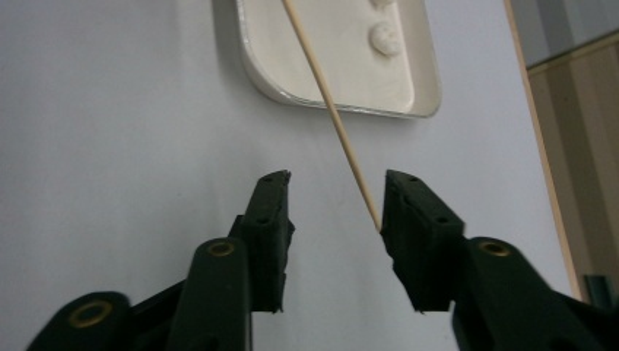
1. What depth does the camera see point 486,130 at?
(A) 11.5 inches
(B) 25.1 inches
(A)
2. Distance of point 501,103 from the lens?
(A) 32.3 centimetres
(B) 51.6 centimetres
(A)
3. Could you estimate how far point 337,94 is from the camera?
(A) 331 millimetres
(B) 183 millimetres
(B)
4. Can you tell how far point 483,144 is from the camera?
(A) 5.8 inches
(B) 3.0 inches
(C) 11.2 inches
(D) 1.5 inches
(C)
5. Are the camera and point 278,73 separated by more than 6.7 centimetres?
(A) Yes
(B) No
(A)
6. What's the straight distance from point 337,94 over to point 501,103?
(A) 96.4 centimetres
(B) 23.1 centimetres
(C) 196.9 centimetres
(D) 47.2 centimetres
(B)
